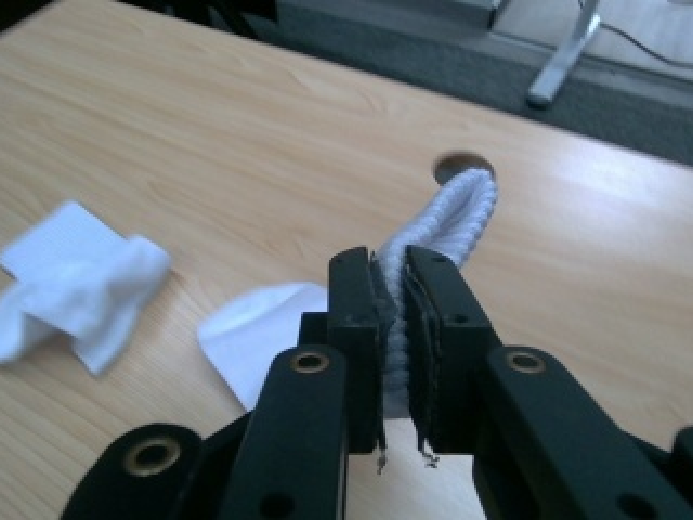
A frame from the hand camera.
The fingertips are 7.3 inches off the work surface.
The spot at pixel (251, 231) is 0.0 inches above the work surface.
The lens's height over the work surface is 11.2 inches.
